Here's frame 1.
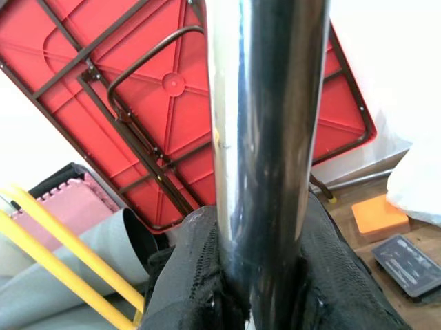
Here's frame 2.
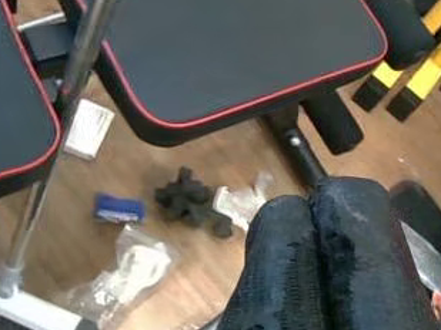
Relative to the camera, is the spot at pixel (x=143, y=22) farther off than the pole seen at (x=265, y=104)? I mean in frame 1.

yes

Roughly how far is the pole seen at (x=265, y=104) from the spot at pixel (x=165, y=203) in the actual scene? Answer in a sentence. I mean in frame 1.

The real-world distance between the pole seen at (x=265, y=104) and the spot at pixel (x=165, y=203) is approximately 102 centimetres.

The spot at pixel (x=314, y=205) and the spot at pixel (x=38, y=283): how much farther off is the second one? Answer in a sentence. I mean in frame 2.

The distance from the camera to the spot at pixel (x=38, y=283) exceeds that to the spot at pixel (x=314, y=205) by 76 centimetres.

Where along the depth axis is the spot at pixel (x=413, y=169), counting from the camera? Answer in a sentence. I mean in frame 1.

The spot at pixel (x=413, y=169) sits 69 centimetres from the camera.

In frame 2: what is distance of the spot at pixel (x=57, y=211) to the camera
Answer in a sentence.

The camera is separated from the spot at pixel (x=57, y=211) by 91 centimetres.

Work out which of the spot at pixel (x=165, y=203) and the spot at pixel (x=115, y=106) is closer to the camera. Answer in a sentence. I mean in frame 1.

The nearer to the camera, of the spot at pixel (x=165, y=203) and the spot at pixel (x=115, y=106), is the spot at pixel (x=115, y=106).

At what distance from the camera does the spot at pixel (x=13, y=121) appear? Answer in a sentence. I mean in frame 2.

The range from the camera to the spot at pixel (x=13, y=121) is 44 centimetres.

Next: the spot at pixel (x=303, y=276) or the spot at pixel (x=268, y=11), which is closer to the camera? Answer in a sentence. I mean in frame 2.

From the camera's viewpoint, the closer of the spot at pixel (x=303, y=276) and the spot at pixel (x=268, y=11) is the spot at pixel (x=303, y=276).

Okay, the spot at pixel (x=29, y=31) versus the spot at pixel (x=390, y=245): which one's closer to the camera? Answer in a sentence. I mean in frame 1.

The spot at pixel (x=29, y=31) and the spot at pixel (x=390, y=245) differ in depth, and the closer of them is the spot at pixel (x=390, y=245).

